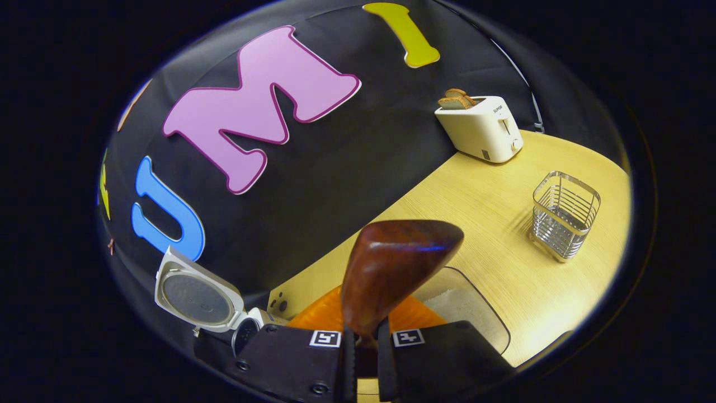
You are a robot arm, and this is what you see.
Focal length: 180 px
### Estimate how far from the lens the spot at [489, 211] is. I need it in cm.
29.9

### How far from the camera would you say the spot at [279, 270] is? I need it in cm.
52.2

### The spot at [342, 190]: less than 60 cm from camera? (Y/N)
Y

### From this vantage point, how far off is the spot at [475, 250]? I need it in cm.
27.1

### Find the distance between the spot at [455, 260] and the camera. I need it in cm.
28.9

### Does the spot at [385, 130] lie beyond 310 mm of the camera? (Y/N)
Y

